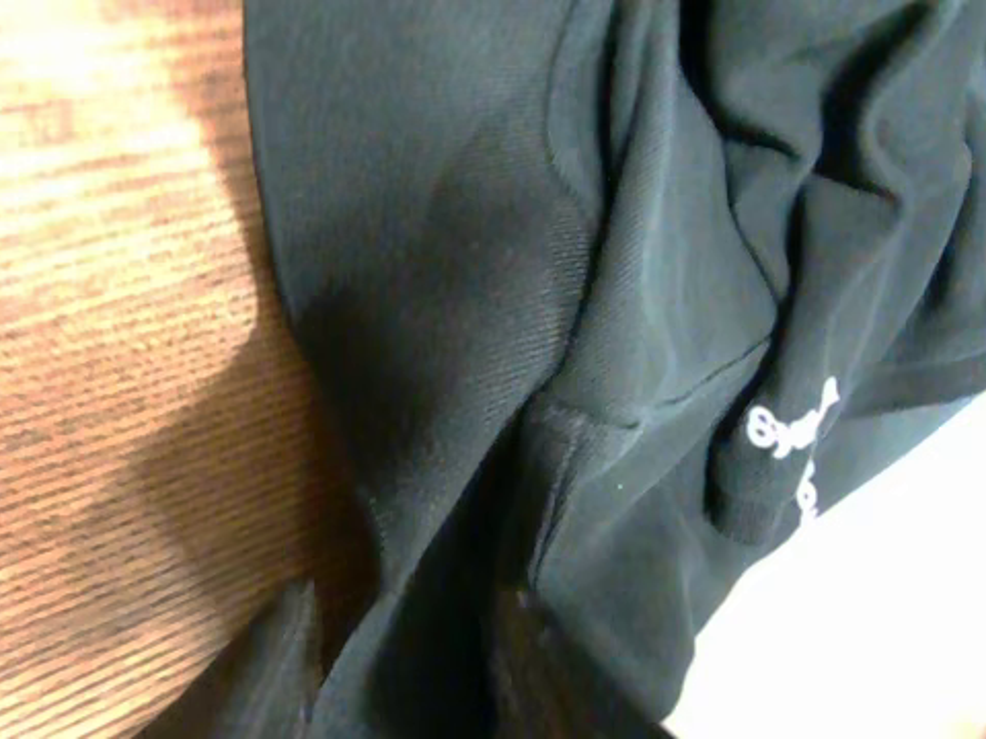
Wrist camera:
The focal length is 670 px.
Operator: how far left or right do the fingers have to go to be in line with the black T-shirt at (x=617, y=308)
(in meters) Tell me briefly.
Robot: 0.038 m to the right, roughly.
Operator: up or down in the cam view to aim at the black T-shirt at (x=617, y=308)
Tell me briefly.
Robot: I'd say up.
Operator: How far forward, along the gripper's axis, is the black T-shirt at (x=617, y=308) from the tips of the jaws, in meters? Tell me briefly.
Robot: Close to 0.045 m.
